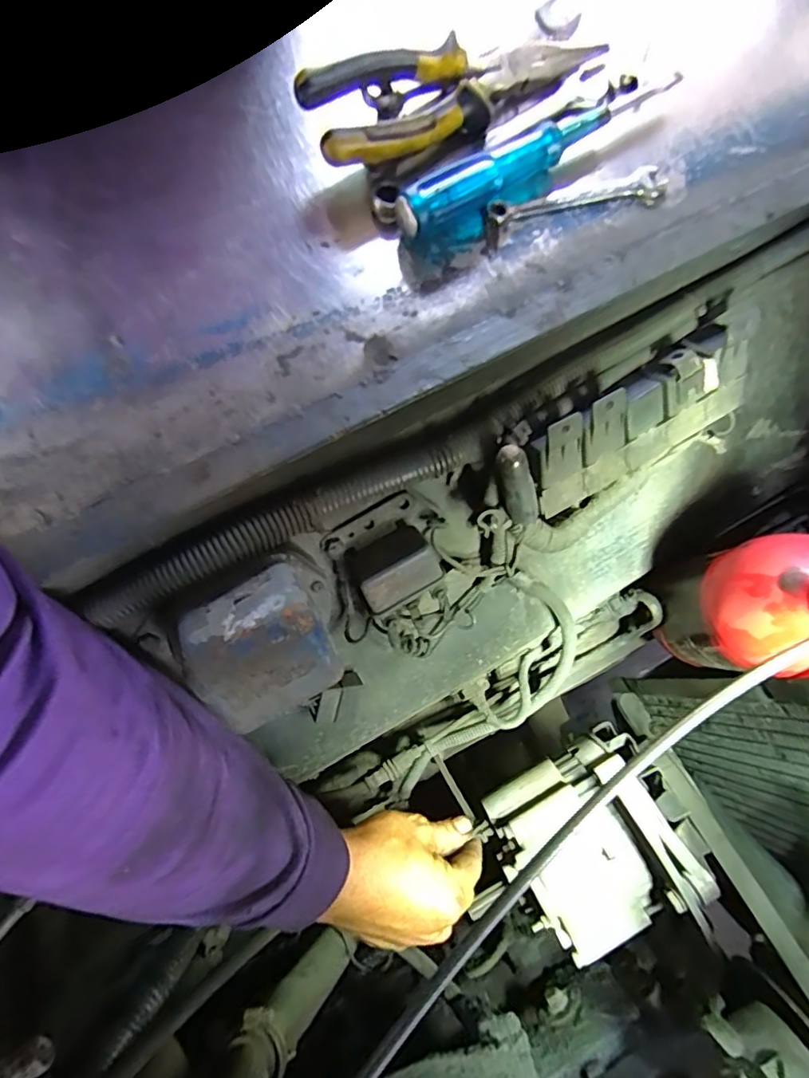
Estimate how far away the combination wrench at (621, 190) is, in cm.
32.5
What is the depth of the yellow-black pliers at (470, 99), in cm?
31.8
